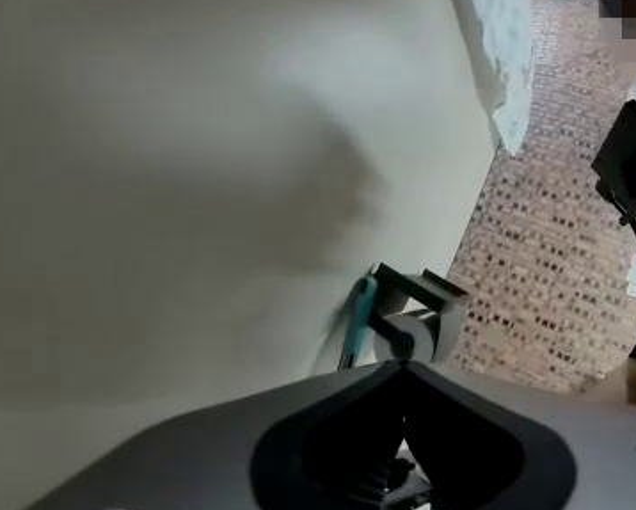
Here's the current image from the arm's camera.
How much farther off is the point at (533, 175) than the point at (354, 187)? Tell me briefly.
Close to 138.2 cm.

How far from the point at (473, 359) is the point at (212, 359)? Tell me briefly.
It's about 228.9 cm.

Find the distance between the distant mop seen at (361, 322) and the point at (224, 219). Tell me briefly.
Roughly 22.3 cm in a straight line.

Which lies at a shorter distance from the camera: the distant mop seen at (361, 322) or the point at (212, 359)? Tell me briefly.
That would be the point at (212, 359).

